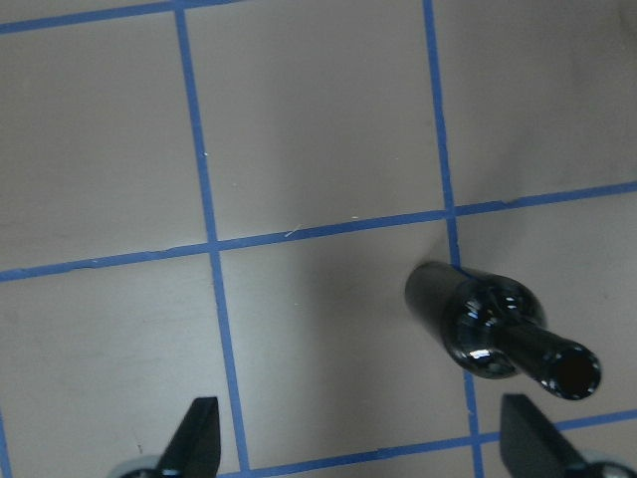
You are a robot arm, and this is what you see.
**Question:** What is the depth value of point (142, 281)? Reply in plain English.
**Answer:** Estimated at 45.0 cm.

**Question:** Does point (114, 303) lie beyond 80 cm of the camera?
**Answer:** no

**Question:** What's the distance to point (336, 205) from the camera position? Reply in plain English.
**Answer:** That's 45.2 cm.

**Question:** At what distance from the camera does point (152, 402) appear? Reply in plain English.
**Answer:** Approximately 45.7 cm.

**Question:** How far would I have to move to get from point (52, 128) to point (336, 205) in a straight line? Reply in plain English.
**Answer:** I get 28.2 cm.

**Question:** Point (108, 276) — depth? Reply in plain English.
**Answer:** The camera is 44.8 cm from point (108, 276).

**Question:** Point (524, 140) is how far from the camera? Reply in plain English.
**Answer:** I'd say 45.4 cm.

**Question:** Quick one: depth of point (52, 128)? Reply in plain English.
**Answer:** That's 43.8 cm.

